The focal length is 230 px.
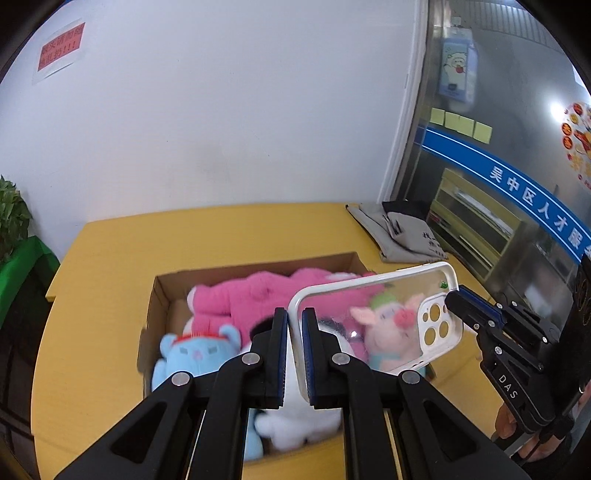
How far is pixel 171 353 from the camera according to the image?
10.24 inches

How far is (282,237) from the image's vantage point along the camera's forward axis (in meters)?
0.693

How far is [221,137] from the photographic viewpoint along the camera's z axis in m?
0.655

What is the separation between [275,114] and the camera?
2.165 ft

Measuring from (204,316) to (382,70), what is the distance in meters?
1.010

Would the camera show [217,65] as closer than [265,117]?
Yes

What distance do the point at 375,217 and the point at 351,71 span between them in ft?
1.883

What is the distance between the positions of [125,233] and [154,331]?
1.507 feet

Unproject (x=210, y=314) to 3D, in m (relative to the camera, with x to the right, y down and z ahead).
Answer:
(-0.146, 0.106, 0.378)

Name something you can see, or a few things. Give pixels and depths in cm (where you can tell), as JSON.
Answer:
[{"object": "yellow wooden table", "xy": [111, 240], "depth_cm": 56.6}, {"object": "pig", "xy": [392, 332]}, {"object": "open cardboard box", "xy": [163, 295], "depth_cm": 41.1}]

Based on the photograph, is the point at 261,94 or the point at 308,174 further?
the point at 308,174

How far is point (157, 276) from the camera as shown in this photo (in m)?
0.389

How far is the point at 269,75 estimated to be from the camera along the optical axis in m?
0.562

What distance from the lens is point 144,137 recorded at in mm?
552

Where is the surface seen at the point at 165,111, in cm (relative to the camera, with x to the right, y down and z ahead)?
(-40.0, -44.9, 52.8)

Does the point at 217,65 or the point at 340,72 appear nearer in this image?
the point at 217,65

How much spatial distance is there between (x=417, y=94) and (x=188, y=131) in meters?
0.949

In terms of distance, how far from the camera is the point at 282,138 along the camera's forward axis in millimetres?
725
